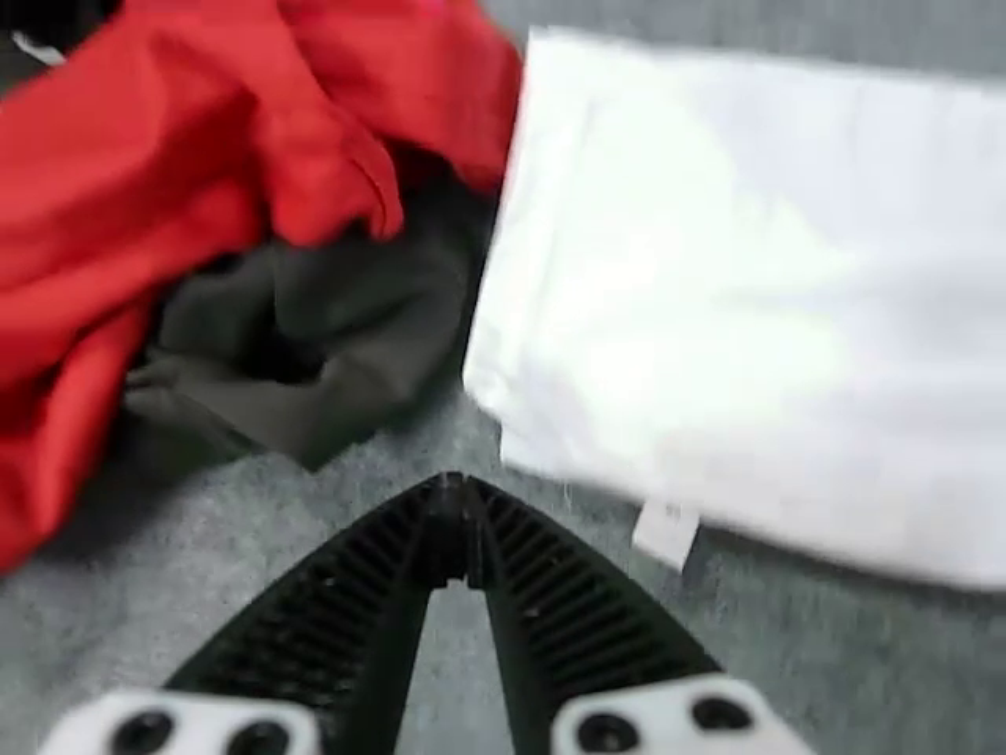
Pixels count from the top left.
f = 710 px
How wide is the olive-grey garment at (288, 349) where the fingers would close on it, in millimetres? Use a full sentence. The olive-grey garment at (288, 349) is roughly 56mm across.
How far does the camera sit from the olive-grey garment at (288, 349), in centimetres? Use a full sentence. The depth of the olive-grey garment at (288, 349) is 20.9cm.
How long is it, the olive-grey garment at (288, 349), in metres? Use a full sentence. Based on the photo, the length of the olive-grey garment at (288, 349) is estimated at 0.104m.
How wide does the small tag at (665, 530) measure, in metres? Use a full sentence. The small tag at (665, 530) is roughly 0.016m across.
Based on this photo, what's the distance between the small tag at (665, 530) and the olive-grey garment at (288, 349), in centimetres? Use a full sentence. The actual distance between the small tag at (665, 530) and the olive-grey garment at (288, 349) is close to 11.9cm.
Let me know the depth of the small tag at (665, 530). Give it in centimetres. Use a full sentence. From the lens, the small tag at (665, 530) is about 19.6cm away.
